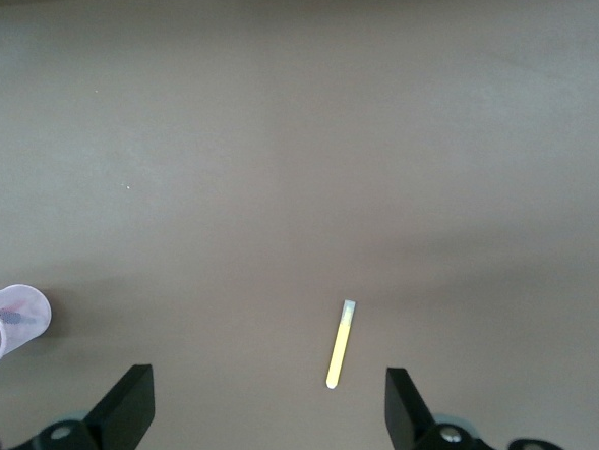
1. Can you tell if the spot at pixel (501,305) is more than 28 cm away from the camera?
Yes.
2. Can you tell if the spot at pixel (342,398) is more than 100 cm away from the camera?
No.
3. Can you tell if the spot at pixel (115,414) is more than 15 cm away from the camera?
No.
